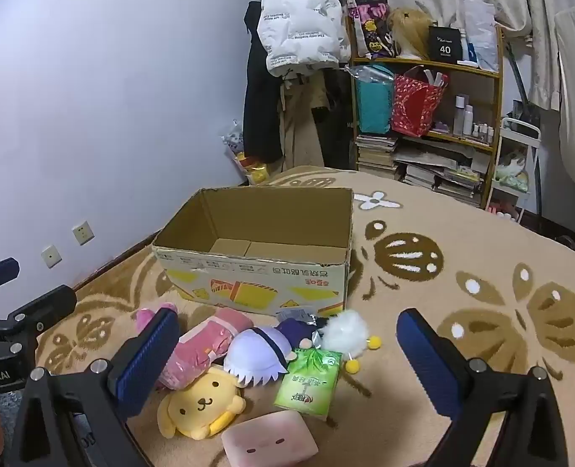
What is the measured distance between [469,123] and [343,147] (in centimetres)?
66.3

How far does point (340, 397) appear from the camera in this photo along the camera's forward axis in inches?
9.05

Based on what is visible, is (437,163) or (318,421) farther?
(437,163)

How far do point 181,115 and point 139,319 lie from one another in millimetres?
1097

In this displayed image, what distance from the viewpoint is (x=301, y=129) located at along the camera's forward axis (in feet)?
3.94

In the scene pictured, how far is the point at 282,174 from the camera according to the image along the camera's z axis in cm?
74.8

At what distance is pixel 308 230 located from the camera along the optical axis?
0.40 meters

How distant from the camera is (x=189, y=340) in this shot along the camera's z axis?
250 mm

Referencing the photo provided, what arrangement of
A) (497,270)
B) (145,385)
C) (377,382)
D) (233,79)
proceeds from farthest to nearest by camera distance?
(233,79), (497,270), (377,382), (145,385)

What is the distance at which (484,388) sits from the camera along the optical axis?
0.161ft

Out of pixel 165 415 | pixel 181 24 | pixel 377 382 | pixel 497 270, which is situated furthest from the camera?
pixel 181 24

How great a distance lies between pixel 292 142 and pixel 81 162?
101.5 cm

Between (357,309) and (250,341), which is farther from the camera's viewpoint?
(357,309)

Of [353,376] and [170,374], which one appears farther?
[353,376]

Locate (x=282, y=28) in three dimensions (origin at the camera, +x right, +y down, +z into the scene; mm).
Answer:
(-20, -767, 747)

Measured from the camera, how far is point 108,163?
914 millimetres

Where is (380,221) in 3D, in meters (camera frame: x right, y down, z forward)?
(0.172, -0.023, 0.457)

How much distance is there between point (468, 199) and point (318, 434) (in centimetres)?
120.2

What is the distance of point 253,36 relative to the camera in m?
0.94

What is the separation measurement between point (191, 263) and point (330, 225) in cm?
20.6

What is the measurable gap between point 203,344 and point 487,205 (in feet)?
3.93

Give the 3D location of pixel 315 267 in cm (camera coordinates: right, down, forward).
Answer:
(2.7, 3.2, 24.5)

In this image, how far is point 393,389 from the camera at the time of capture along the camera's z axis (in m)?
0.22
